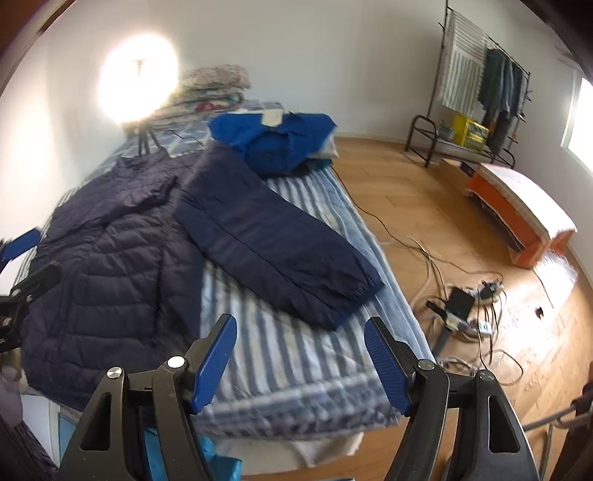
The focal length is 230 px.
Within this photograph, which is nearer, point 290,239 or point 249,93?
point 290,239

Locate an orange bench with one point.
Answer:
(519,218)

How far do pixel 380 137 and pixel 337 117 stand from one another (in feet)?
1.56

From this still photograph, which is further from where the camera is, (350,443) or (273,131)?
(273,131)

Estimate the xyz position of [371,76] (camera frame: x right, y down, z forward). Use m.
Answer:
(0.603, -1.470, 1.361)

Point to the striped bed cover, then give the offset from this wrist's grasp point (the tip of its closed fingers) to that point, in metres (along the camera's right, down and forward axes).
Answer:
(289, 370), offset (-0.011, 0.096, 0.108)

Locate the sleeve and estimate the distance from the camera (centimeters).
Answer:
(274,236), 36.3 centimeters

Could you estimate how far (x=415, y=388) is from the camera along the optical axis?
0.216ft

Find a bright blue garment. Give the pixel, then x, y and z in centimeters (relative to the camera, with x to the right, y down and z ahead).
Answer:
(278, 144), at (-4.7, -25.6, 48.3)

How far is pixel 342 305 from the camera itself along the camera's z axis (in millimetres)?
291

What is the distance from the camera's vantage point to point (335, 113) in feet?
5.22

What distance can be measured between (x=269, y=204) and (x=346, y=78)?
168.4 centimetres

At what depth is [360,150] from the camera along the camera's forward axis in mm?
1528

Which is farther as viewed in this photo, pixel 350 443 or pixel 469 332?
pixel 469 332

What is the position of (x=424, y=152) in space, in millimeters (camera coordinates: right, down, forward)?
(1146, -928, 1681)

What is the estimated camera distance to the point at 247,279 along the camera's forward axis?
0.32 m

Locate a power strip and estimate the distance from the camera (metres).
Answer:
(489, 292), 0.616 metres

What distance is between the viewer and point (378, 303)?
0.31m

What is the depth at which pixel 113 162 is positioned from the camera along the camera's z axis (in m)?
0.69

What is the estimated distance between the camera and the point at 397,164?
144.3 centimetres

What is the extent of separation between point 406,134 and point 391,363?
2.31 m

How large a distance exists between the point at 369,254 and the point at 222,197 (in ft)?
0.95
